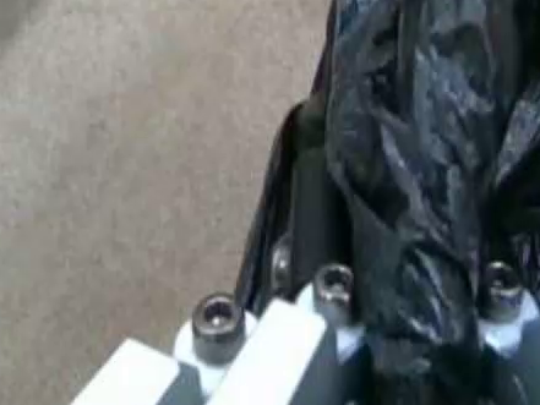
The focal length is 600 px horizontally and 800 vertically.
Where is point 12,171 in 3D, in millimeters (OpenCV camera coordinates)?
(-196, -19, 477)

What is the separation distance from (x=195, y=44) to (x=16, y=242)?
183 millimetres

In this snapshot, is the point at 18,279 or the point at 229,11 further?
the point at 229,11

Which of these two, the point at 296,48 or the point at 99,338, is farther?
the point at 296,48

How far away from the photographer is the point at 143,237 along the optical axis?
0.47 metres

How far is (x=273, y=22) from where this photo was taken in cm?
52.9

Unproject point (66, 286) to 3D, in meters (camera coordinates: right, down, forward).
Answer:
(-0.146, 0.045, 0.451)

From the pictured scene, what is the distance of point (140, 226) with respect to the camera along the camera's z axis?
46.7cm

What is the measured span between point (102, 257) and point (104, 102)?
101mm

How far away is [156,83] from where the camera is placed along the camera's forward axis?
1.658ft

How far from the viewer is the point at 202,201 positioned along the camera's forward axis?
47.5 cm

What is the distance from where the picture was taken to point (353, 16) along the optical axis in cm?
11.8

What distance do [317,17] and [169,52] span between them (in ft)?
0.43

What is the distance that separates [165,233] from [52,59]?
0.504 ft

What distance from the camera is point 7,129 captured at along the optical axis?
0.49 metres

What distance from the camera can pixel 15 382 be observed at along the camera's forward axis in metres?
0.43
